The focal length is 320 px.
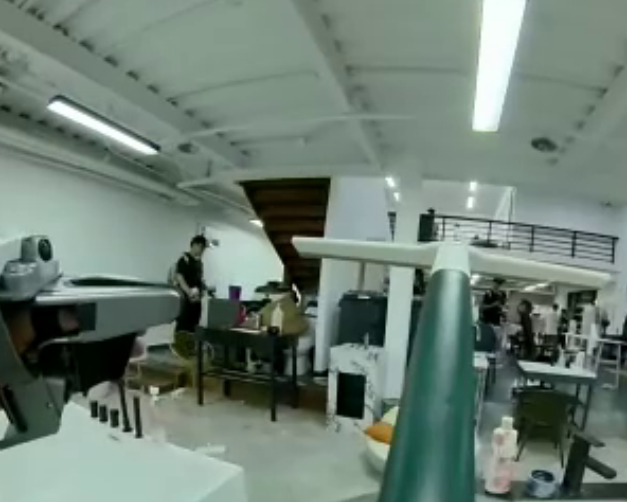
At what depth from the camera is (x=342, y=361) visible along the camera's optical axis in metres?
2.84

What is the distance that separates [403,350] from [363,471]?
137.7 centimetres

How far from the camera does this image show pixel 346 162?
373.4 centimetres

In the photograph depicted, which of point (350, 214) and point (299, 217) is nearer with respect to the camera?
point (350, 214)

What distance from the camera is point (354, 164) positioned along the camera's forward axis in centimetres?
361.3

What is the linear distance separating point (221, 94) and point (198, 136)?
63.7cm

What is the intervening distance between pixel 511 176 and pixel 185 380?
4498mm

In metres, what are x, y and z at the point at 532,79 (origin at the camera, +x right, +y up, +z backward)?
(1.385, 1.288, -1.828)

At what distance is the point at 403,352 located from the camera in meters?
3.07

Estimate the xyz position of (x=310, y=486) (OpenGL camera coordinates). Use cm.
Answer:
(-11.7, -155.0, -183.4)

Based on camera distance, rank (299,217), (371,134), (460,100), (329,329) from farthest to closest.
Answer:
(299,217)
(329,329)
(371,134)
(460,100)

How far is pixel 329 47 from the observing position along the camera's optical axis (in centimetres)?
204.7

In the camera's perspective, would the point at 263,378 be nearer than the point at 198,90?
No

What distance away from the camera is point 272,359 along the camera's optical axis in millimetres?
3270

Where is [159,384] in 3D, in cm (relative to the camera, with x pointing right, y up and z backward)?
(-193.0, -148.7, -370.6)

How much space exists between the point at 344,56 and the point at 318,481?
2956mm

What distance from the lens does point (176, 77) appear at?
8.763 feet

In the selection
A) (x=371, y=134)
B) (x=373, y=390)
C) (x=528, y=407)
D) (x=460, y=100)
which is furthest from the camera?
(x=371, y=134)

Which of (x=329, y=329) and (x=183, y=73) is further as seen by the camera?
(x=329, y=329)

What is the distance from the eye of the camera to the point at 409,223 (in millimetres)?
3248

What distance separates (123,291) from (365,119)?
2.64 metres

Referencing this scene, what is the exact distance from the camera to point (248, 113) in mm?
3202

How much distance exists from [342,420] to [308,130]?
2886 millimetres
